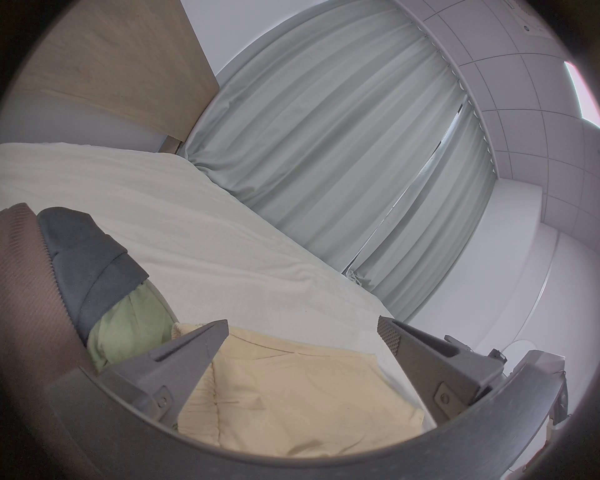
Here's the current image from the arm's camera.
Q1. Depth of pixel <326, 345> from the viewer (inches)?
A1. 12.1 inches

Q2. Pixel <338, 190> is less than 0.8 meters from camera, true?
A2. No

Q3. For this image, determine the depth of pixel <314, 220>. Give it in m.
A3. 1.093 meters

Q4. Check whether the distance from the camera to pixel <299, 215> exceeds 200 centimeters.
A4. No

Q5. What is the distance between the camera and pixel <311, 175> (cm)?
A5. 97.5 centimeters

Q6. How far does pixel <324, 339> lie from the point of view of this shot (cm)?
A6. 32.2 centimeters

